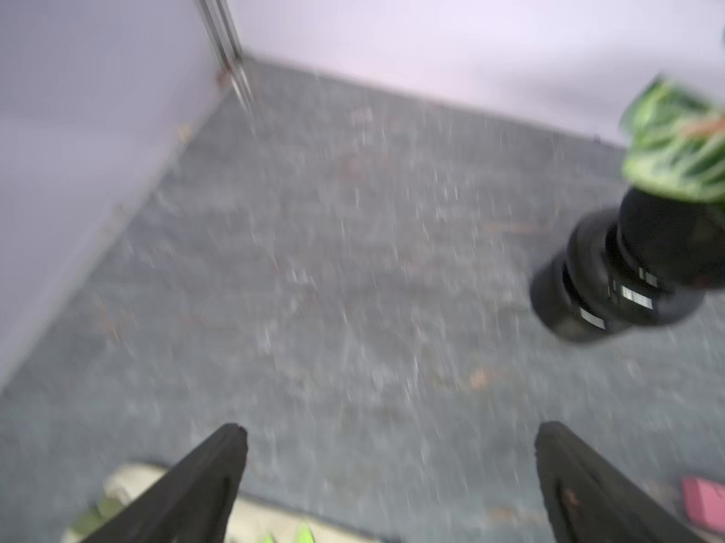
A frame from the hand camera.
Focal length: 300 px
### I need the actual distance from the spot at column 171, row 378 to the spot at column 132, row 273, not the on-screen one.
4.7 inches.

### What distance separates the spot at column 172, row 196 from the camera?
14.8 inches.

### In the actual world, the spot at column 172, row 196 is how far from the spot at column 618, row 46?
22.3 inches.

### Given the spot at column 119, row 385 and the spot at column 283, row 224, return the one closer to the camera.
The spot at column 119, row 385.

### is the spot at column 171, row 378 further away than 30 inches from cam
No.

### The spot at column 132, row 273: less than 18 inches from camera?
Yes.

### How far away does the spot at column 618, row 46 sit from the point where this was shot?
13.7 inches.

